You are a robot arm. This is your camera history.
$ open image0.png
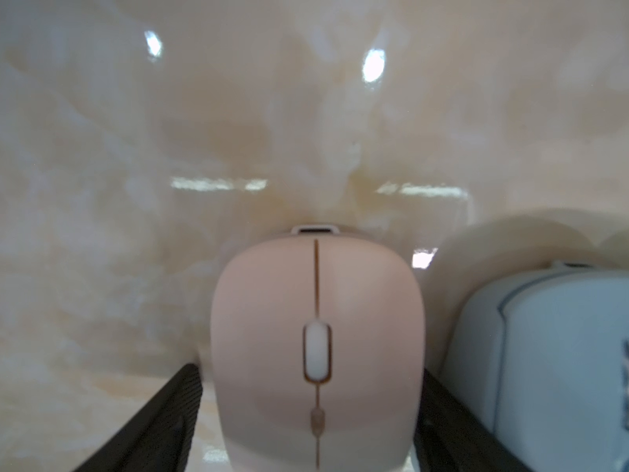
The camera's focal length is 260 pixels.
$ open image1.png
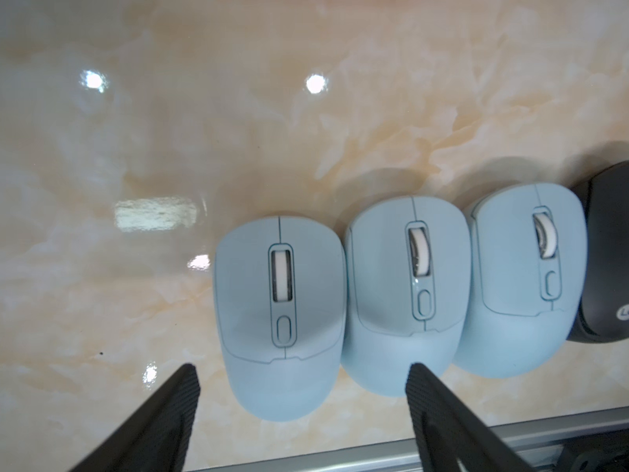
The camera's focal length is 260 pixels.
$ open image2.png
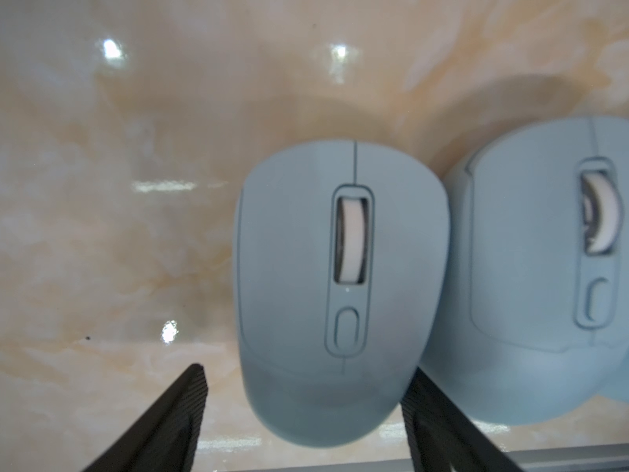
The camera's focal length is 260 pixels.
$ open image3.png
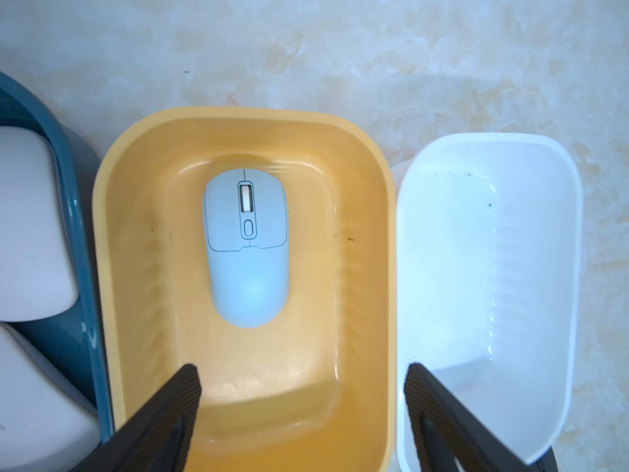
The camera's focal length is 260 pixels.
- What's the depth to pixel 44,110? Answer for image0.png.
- Its depth is about 60 mm.
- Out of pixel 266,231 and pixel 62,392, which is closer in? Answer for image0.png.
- Pixel 266,231 sits closer.
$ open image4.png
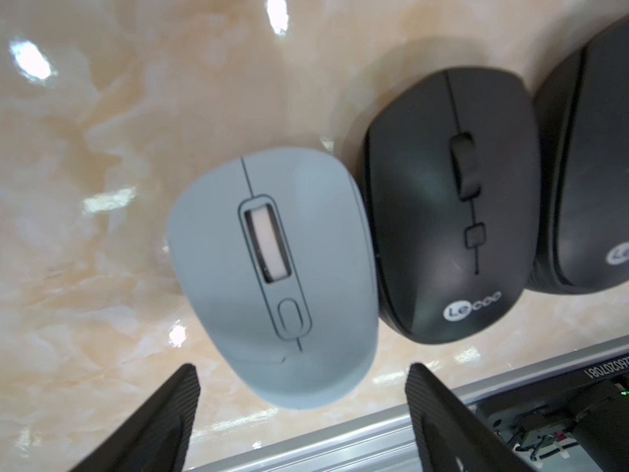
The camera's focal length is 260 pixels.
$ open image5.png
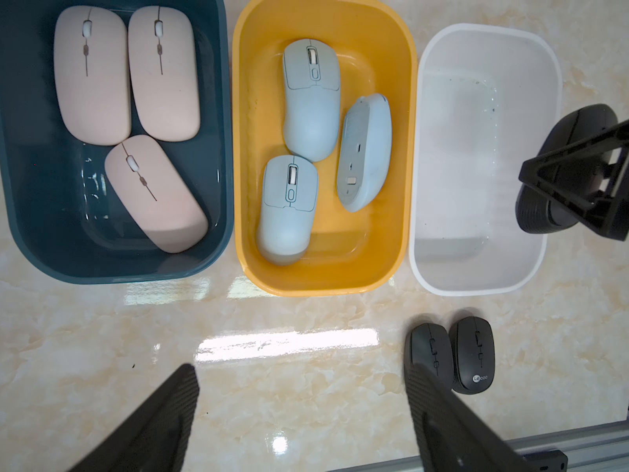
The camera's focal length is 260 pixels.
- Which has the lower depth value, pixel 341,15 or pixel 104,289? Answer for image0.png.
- The nearer one is pixel 341,15.
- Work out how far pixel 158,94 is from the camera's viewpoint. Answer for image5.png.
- Its depth is about 233 mm.
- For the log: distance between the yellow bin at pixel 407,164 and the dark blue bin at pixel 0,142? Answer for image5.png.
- Estimated: 321 mm.
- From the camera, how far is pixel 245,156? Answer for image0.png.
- The camera is 66 mm from pixel 245,156.
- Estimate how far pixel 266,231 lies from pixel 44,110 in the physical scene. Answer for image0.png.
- Around 60 mm, point to point.
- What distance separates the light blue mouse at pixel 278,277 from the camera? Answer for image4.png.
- I'd say 72 mm.
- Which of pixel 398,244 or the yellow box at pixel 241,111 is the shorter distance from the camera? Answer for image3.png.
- Going with the yellow box at pixel 241,111.
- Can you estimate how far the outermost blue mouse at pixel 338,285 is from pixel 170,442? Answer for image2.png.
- That's roughly 62 mm.
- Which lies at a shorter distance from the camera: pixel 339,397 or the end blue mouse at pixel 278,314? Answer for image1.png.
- Pretty sure it's the end blue mouse at pixel 278,314.
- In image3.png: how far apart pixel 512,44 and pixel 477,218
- About 159 mm.
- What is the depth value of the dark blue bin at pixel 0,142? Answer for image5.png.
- Estimated at 181 mm.
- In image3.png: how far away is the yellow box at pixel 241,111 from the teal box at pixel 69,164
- approx 82 mm
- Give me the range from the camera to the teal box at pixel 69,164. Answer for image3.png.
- It's roughly 117 mm from the lens.
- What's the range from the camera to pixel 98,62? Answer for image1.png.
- Around 95 mm.
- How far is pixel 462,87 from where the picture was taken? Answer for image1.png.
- It's 119 mm away.
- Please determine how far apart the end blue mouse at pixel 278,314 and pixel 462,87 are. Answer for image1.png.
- approx 123 mm
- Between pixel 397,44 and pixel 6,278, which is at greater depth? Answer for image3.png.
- My answer is pixel 397,44.
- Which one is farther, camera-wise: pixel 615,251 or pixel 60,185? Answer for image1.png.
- Pixel 615,251, by depth.
